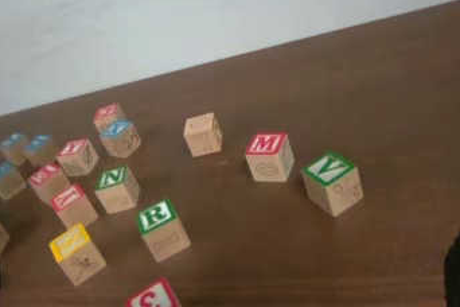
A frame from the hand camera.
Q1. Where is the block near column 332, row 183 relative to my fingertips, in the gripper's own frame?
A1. Right 9.3 centimeters, down 10.6 centimeters, forward 18.7 centimeters.

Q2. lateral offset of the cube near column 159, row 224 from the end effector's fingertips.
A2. Left 3.2 centimeters.

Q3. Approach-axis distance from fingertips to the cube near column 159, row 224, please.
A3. 19.6 centimeters.

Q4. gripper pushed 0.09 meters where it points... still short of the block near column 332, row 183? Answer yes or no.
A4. Yes.

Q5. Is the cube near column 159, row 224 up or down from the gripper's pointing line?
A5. Down.

